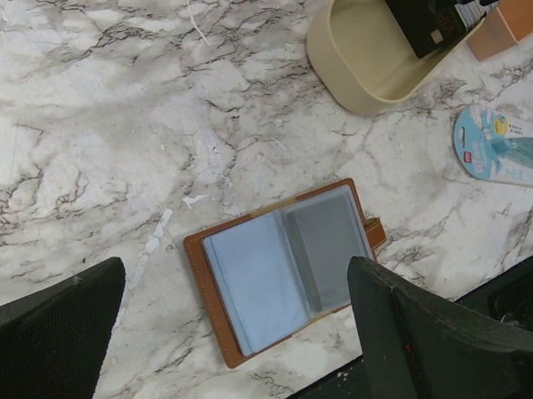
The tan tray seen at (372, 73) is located 28cm from the end effector's fingertips.
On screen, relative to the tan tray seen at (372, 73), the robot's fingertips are lower.
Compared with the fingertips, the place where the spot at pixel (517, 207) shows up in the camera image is higher.
